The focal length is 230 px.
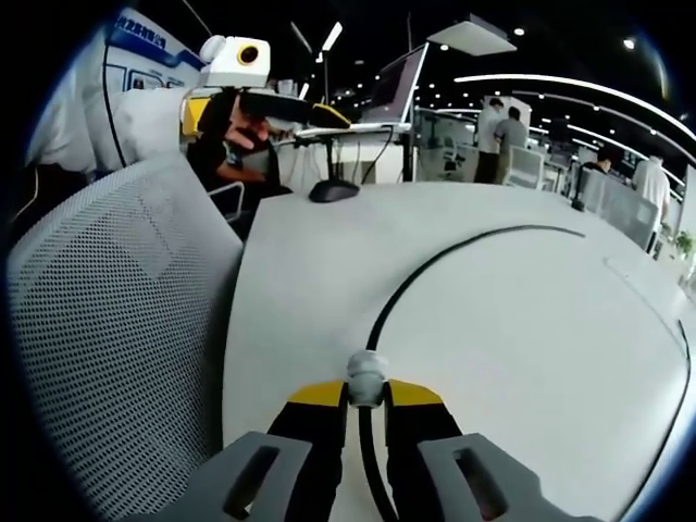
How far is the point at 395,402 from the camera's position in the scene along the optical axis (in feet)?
0.27

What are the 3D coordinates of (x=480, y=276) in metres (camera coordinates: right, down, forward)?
(0.126, 0.006, 0.215)

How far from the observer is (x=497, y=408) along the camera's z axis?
0.10 meters

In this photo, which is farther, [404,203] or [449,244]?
[404,203]

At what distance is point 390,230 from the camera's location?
304 mm

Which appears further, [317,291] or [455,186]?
[455,186]

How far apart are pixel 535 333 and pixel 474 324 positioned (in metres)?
0.06

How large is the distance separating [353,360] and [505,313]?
0.470ft

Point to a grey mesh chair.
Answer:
(120, 327)

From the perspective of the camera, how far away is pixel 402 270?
226mm

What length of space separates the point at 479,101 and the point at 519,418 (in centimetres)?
597.8

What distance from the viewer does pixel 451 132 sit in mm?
3946

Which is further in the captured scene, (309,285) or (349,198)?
(349,198)

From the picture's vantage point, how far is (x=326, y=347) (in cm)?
15.1

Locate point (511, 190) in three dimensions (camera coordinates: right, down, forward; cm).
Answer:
(48.7, -25.5, 58.2)

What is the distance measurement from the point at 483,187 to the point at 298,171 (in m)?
1.27

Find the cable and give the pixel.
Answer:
(425, 264)

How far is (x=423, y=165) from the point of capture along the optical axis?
4.50 meters

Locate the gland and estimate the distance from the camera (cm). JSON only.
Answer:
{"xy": [369, 377], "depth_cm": 10.3}

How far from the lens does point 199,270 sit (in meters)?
0.20
